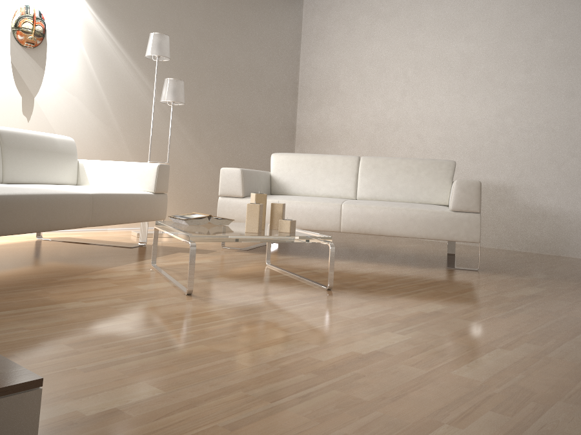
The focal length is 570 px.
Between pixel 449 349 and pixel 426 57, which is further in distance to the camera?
pixel 426 57

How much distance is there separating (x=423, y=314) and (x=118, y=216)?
1.95 m

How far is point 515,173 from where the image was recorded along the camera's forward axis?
5.12m

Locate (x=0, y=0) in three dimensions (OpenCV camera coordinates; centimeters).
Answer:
(-218, -162, 410)

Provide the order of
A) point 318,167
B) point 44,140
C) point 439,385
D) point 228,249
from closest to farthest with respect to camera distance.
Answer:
point 439,385 → point 44,140 → point 228,249 → point 318,167

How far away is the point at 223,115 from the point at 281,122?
3.07ft

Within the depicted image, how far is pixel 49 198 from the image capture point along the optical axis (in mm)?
2852

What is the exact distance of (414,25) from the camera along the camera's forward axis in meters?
5.72

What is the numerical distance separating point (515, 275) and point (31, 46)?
3.87m

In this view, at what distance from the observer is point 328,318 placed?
2.20 meters

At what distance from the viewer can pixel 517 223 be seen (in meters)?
5.13

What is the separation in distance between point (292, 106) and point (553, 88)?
117 inches

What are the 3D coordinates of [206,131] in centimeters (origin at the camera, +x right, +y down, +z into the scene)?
(-86, -87, 574)

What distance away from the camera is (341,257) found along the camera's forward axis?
13.2 feet

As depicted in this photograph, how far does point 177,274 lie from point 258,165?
3.52 metres

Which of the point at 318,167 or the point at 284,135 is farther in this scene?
the point at 284,135

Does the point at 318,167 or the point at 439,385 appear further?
the point at 318,167

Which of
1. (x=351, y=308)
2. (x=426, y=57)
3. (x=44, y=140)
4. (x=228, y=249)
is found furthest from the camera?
(x=426, y=57)

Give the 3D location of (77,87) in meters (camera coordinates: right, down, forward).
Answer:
(-1.77, -1.08, 4.64)

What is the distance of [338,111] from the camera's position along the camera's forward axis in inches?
252

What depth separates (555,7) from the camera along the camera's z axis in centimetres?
481

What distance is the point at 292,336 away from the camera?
192 cm

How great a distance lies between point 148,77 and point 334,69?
227 cm
